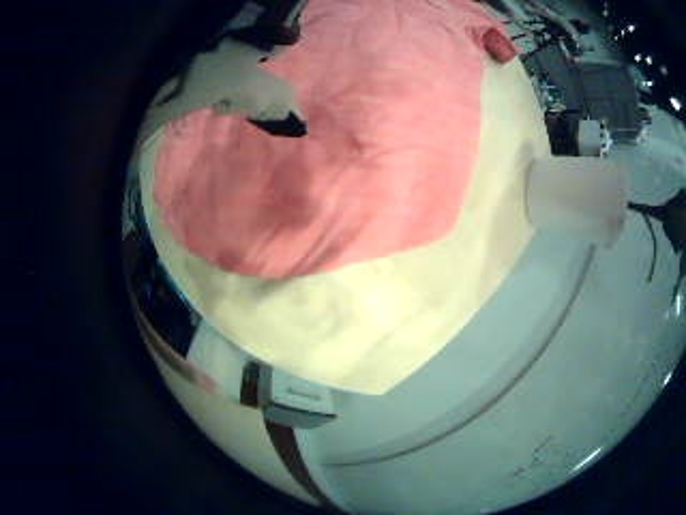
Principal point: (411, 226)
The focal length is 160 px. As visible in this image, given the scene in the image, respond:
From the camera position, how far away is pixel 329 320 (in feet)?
0.562

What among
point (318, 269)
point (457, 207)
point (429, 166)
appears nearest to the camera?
point (318, 269)

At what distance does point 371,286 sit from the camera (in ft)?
0.617

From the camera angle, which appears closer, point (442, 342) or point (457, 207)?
point (457, 207)

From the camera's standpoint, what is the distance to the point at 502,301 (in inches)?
26.53

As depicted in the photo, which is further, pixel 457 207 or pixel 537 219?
pixel 537 219

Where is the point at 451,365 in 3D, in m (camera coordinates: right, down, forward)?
(0.181, 0.636, 0.576)

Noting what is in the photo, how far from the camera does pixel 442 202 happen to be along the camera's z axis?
188mm

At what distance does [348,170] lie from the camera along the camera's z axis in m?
0.130

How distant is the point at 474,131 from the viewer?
0.181 m

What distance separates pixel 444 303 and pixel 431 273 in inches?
3.05

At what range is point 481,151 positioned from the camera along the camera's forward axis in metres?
0.218

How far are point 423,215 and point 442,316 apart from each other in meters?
0.201

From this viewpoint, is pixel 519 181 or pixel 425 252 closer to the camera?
pixel 425 252

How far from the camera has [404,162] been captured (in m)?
0.151

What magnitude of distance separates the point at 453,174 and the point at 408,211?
0.235 ft

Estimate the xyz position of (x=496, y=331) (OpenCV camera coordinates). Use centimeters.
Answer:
(38.3, 47.4, 59.3)

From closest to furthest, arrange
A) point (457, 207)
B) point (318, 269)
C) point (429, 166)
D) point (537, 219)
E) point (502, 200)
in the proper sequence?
1. point (318, 269)
2. point (429, 166)
3. point (457, 207)
4. point (502, 200)
5. point (537, 219)

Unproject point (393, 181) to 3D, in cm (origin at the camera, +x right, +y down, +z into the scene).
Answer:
(-1.8, -4.4, 15.2)

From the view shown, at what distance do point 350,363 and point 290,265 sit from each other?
20.7cm

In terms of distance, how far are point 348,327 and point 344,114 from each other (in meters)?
0.243

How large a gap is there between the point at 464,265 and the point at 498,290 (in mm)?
641

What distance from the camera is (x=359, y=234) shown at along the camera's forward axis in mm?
151
